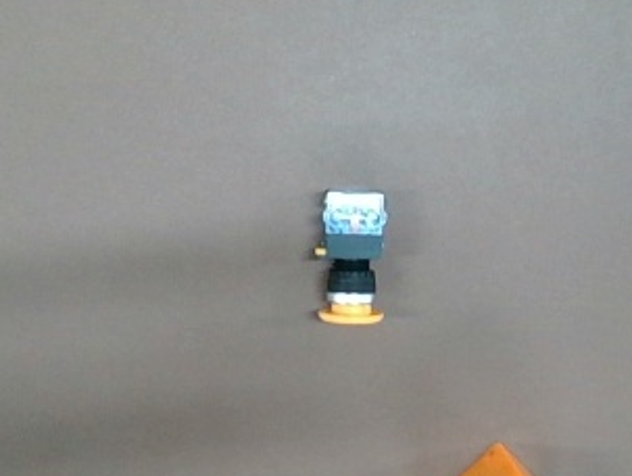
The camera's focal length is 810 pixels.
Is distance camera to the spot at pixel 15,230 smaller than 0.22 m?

No.

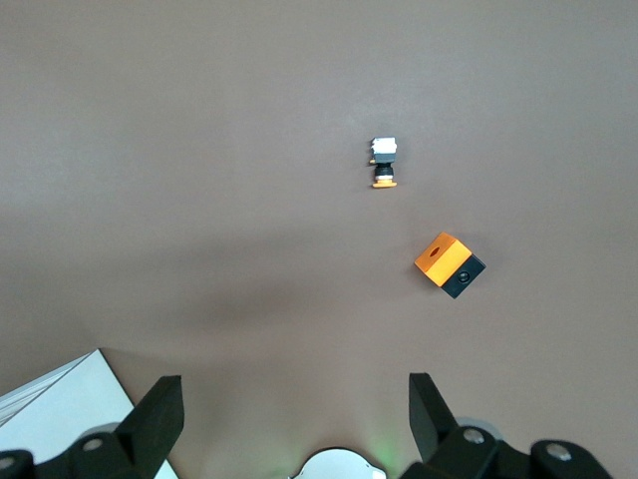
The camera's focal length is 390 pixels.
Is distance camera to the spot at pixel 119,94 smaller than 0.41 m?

No.

